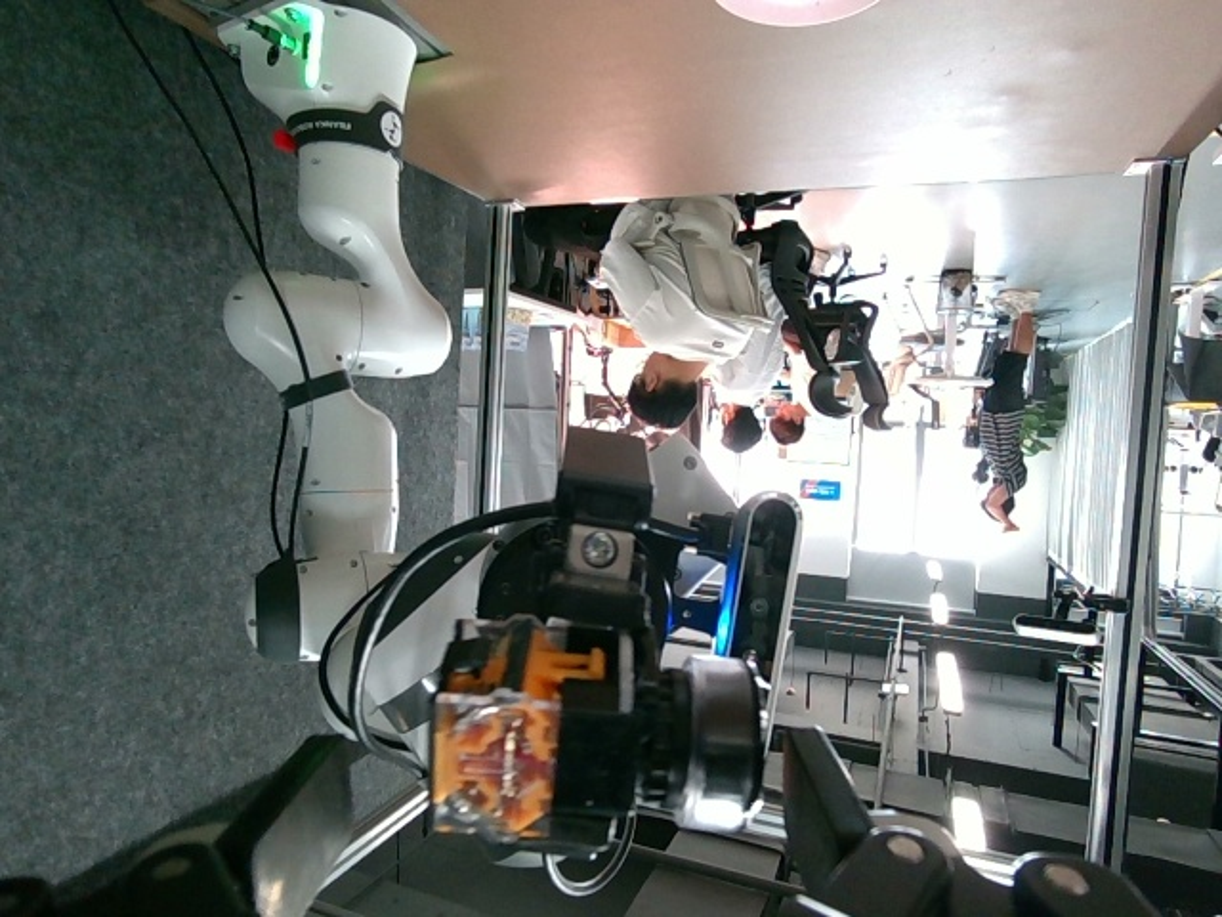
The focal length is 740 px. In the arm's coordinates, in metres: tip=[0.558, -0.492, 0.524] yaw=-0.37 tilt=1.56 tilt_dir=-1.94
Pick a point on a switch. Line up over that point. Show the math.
Switch: at (545, 734)
Spot straight below the gripper: above the image
Error right in the image ~ -0.006 m
Error up in the image ~ -0.009 m
Image right, in the arm's axes = (cos(yaw), sin(yaw)) = (cos(-0.37), sin(-0.37)) = (0.932, -0.362)
Image up, in the arm's axes = (-sin(yaw), cos(yaw)) = (0.362, 0.932)
Move = error right * image right + error up * image up = -0.006 * (0.932, -0.362) + (-0.009) * (0.362, 0.932) = (-0.009, -0.006) m
Goal = tip + move = (0.558, -0.492) + (-0.009, -0.006) = (0.549, -0.498) m
Distance to move = sqrt((-0.009)**2 + (-0.006)**2) = 0.011 m
Lined up already (within 0.02 m)? 0.011 < 0.02, so yes
